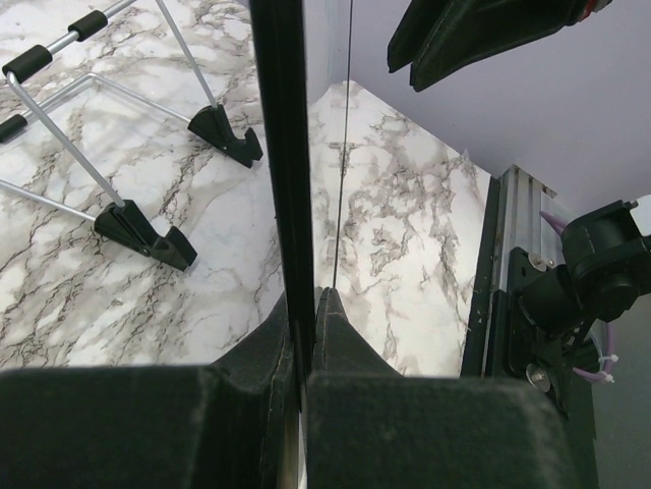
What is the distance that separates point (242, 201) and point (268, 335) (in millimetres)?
297

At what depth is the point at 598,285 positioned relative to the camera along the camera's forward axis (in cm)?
36.3

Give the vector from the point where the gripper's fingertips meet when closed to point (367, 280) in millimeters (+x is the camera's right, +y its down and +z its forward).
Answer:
(45, 12, 239)

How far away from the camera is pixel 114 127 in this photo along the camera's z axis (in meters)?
0.363

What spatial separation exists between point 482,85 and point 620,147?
222 mm

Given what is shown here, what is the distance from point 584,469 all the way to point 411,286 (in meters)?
0.228

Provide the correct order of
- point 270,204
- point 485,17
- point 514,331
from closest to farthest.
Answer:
point 485,17 < point 270,204 < point 514,331

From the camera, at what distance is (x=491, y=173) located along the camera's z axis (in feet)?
2.279

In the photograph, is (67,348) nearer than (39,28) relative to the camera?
Yes

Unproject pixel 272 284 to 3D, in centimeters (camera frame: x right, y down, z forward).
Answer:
(-4.8, 3.0, 33.9)

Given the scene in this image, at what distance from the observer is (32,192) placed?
292 mm

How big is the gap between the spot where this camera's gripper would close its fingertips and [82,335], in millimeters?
188

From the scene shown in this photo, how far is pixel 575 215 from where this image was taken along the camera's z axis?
0.678 m

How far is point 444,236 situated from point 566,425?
231 millimetres

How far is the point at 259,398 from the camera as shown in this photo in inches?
1.90

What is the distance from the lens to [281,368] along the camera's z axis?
0.077 metres

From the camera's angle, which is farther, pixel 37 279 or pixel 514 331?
pixel 514 331

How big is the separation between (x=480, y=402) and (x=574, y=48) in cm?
65.7

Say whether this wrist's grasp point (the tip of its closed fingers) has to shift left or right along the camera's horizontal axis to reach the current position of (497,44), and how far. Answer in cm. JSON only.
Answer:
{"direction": "right", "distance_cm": 8.4}

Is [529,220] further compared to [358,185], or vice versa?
[529,220]

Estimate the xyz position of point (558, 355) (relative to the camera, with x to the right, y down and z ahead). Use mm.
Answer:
(254, 116, 434)

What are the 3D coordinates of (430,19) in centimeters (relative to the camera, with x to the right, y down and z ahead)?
(4.4, -9.9, 17.0)

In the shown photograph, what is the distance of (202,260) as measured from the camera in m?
0.324

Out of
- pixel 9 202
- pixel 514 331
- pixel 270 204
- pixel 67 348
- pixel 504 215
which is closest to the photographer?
pixel 67 348

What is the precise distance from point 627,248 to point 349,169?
0.288m

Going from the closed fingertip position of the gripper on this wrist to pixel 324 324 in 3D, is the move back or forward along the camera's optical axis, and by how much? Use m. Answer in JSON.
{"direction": "back", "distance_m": 0.046}

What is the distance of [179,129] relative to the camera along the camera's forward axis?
397 mm
